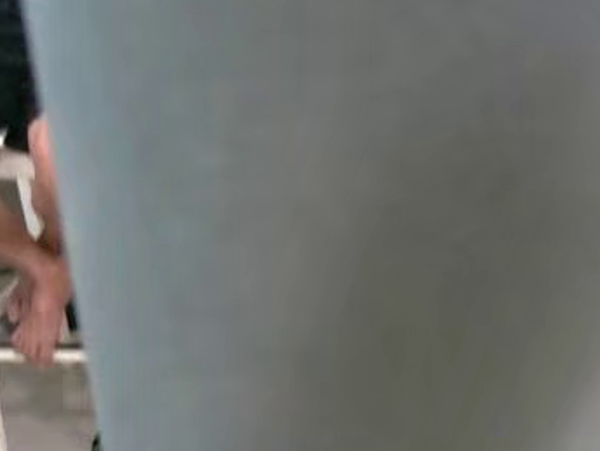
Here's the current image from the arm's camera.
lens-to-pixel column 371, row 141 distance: 4 cm
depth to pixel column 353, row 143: 4 cm
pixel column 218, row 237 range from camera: 4 cm
